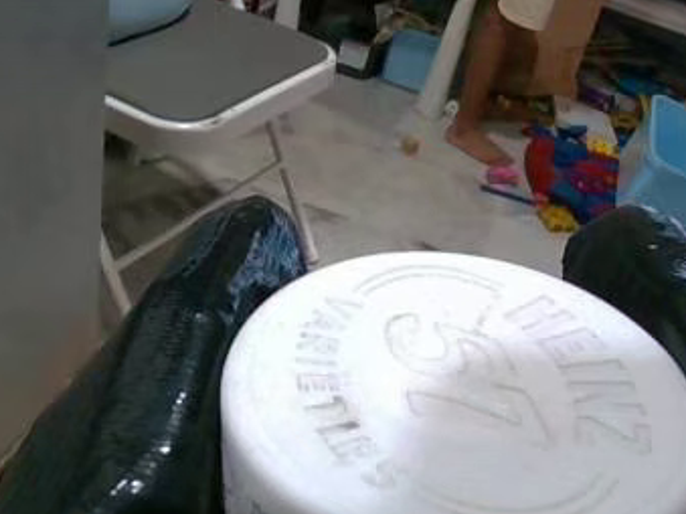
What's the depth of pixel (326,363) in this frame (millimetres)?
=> 65 millimetres
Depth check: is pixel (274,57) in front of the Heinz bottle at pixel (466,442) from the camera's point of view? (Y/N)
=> N
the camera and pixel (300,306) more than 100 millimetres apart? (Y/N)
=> N
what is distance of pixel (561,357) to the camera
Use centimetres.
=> 6.6 centimetres
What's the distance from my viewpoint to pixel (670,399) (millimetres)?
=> 63 millimetres
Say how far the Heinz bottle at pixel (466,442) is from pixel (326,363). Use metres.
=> 0.012 metres
